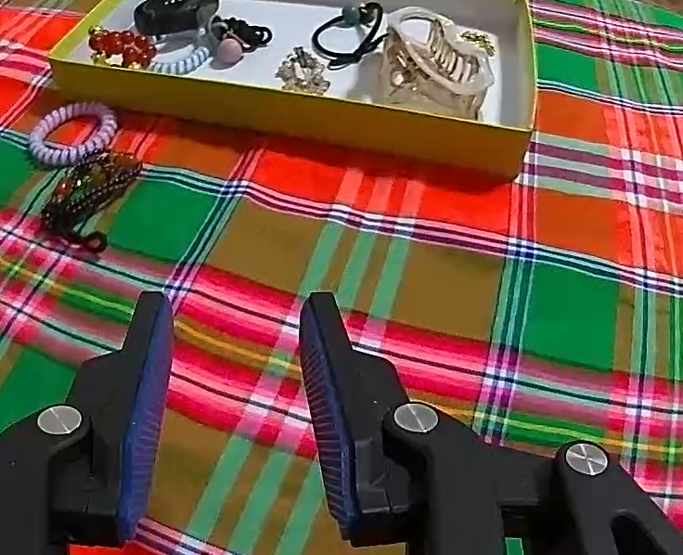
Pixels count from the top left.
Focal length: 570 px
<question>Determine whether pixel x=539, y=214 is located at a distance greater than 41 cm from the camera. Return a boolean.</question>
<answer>false</answer>
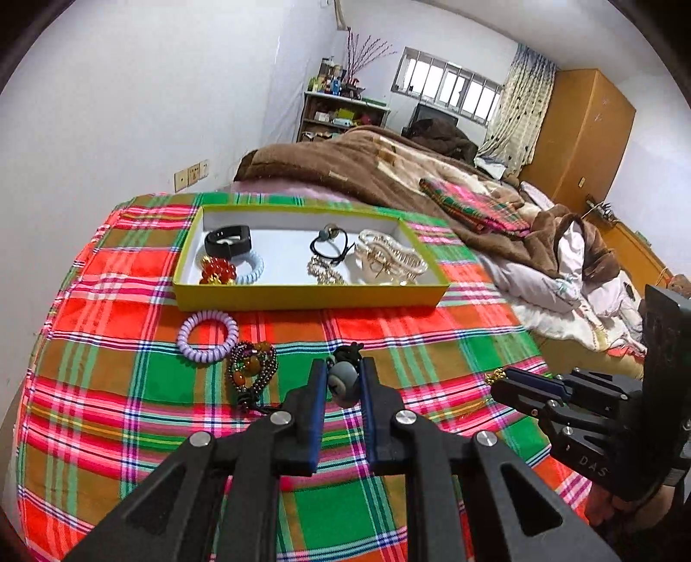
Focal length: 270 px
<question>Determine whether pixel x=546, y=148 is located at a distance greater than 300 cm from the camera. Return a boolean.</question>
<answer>false</answer>
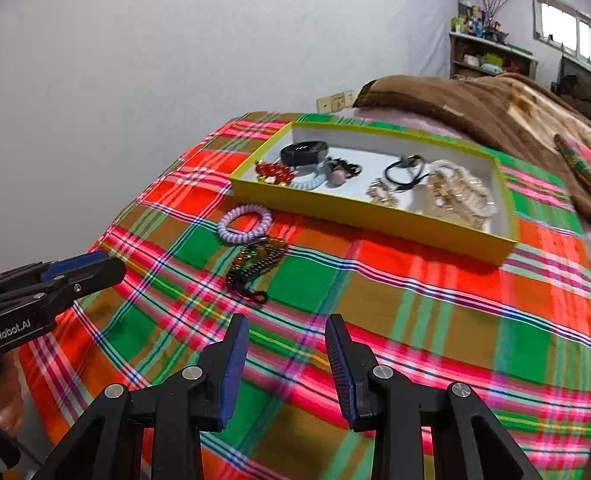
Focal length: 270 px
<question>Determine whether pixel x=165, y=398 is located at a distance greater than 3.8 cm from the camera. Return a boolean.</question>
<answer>true</answer>
